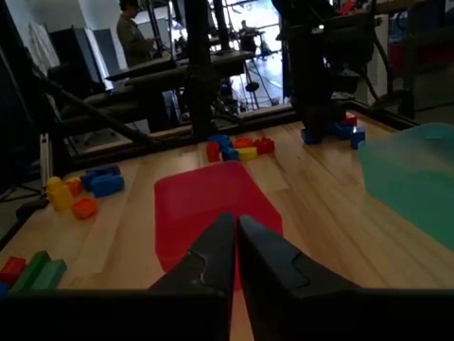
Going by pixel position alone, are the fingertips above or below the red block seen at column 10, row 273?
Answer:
above
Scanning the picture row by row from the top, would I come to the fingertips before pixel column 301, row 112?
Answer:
no
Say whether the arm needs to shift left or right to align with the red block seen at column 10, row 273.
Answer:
left
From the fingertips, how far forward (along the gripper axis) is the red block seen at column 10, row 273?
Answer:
0.212 metres
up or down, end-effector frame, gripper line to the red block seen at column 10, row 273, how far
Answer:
down by 0.191 metres
